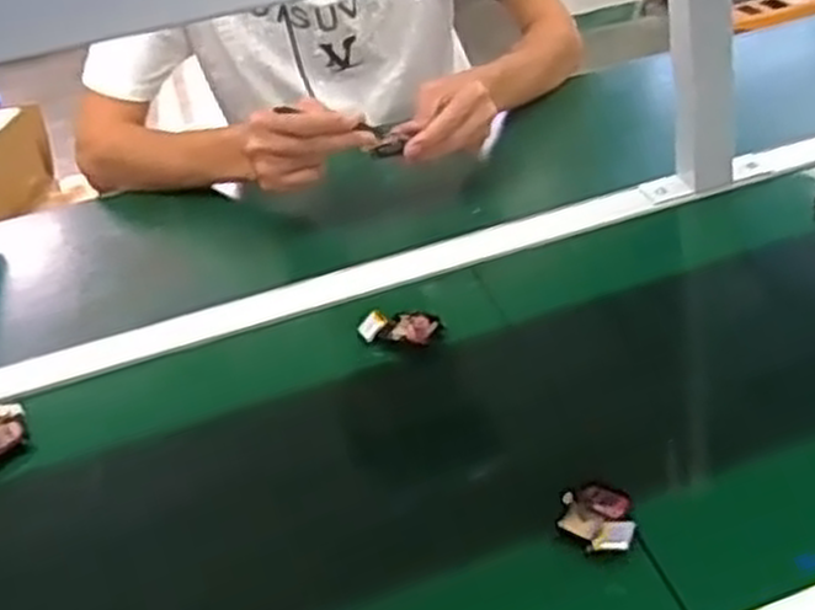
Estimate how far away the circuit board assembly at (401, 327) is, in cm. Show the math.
Edge pixels: (357, 329), (444, 331)
True size ≈ 6.8 cm
Size in pixels = √((444 − 357)² + (331 − 329)²) = 87 px
Focal length ≈ 980 px
Distance = focal length × true size / size in pixels = 980 × 6.8 / 87 = 76.6 cm
